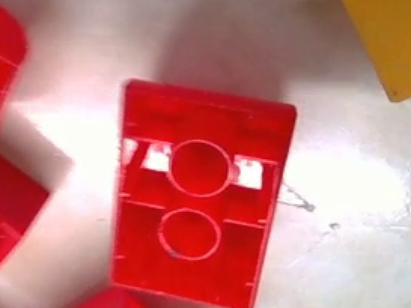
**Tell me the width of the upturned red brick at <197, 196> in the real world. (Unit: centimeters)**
3.1

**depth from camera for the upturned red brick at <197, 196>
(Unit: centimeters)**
11.7

